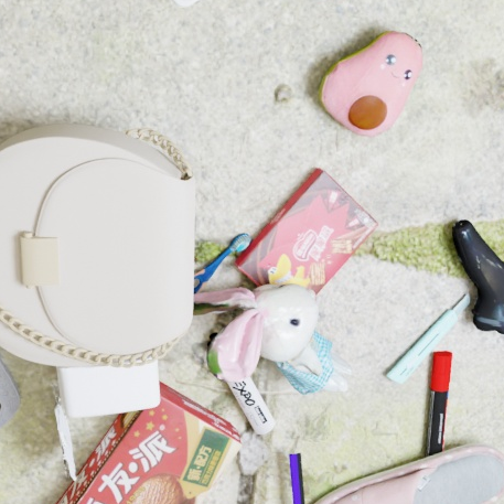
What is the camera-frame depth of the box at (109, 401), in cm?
99.6
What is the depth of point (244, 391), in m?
1.065
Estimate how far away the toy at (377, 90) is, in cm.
100.2
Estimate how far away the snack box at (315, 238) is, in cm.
105.1
